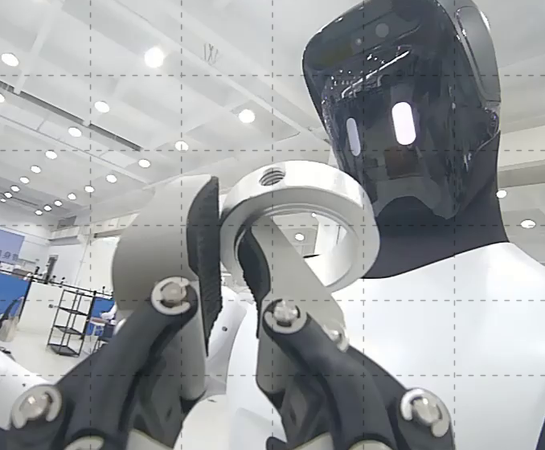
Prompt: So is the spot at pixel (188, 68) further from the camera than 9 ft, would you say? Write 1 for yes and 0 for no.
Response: 1

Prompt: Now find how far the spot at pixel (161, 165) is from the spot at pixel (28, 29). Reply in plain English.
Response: I get 10.8 ft.

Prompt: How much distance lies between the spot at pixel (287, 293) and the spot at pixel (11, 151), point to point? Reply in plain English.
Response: I'd say 27.9 ft.

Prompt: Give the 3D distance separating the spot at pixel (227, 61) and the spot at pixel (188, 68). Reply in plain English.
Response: They're about 2.0 ft apart.

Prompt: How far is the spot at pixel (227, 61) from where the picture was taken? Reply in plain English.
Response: It's roughly 16.7 ft from the lens.

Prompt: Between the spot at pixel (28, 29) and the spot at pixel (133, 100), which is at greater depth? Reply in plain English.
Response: The spot at pixel (133, 100) is the farther one.

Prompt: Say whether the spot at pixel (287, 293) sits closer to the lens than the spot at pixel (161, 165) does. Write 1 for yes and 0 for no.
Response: 1

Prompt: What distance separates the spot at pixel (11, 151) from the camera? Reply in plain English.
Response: 22.4 ft or so.

